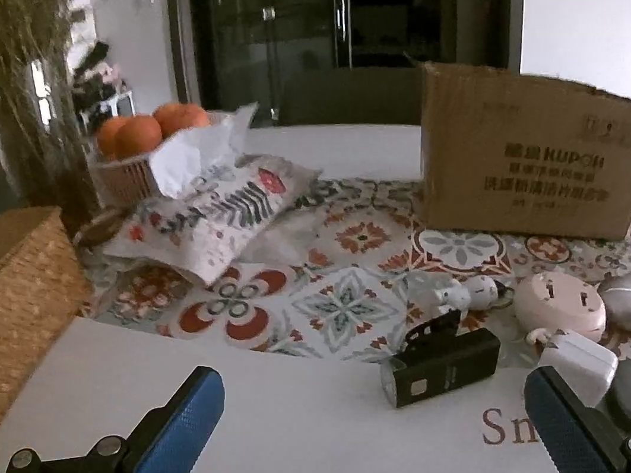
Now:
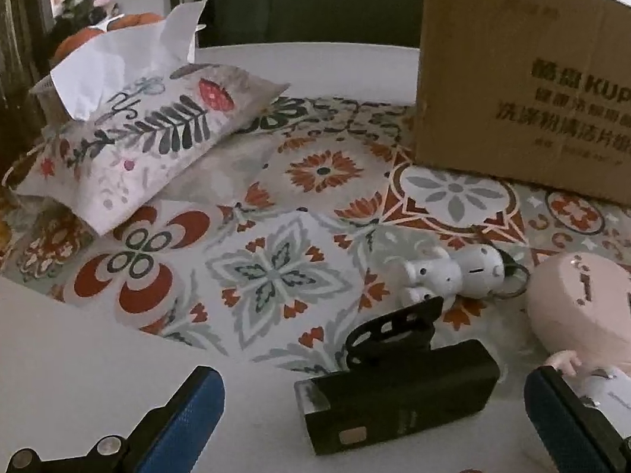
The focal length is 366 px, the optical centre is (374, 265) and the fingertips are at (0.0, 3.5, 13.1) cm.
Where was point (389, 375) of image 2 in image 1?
[435, 349]
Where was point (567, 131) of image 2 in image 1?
[535, 191]
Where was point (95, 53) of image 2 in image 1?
[180, 146]
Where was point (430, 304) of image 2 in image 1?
[452, 313]
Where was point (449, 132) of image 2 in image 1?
[451, 203]
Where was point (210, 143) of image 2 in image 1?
[271, 218]
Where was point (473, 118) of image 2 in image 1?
[467, 192]
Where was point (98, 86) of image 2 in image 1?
[181, 171]
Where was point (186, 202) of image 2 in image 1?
[262, 264]
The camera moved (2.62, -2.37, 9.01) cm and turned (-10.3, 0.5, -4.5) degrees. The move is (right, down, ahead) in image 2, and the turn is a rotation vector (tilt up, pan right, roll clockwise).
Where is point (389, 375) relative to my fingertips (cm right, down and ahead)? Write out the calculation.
Same point in image 1: (435, 349)
Lens distortion: small
With the camera's turn undone = (435, 349) rotated by (10.3, -0.5, 4.5) degrees = (426, 286)
Disparity in y = 286 - 375 = -89 px
Pixels from centre = 286 - 265 = 21 px
Depth = (focal length * move down - pixels from centre * move ahead) / disparity = (366 * (-2.37) - 21 * 9.01) / (-89) = (-867.42 - 189.21) / (-89) = -1056.63 / (-89) = 11.9 cm
Right of the camera = (x - centre x) * depth / focal length = (389 - 374) * 11.9 / 366 = 0.5 cm
Down from the camera = (y - centre y) * depth / focal length = (375 - 265) * 11.9 / 366 = 3.6 cm
Offset = (right, down, depth) - fingertips = (0.5, 3.6, 11.9) - (0.0, 3.5, 13.1) = (0.5, 0.1, -1.2) cm
Between the fingers? yes
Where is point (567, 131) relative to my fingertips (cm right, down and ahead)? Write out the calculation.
Same point in image 1: (535, 191)
Lens distortion: too large to triangulate
Depth ~ 20.2 cm
Right of the camera ~ 12.5 cm
Down from the camera ~ -8.7 cm
Offset = (right, down, depth) - fingertips = (12.5, -8.7, 20.2) - (0.0, 3.5, 13.1) = (12.5, -12.2, 7.1) cm
Between the fingers? no
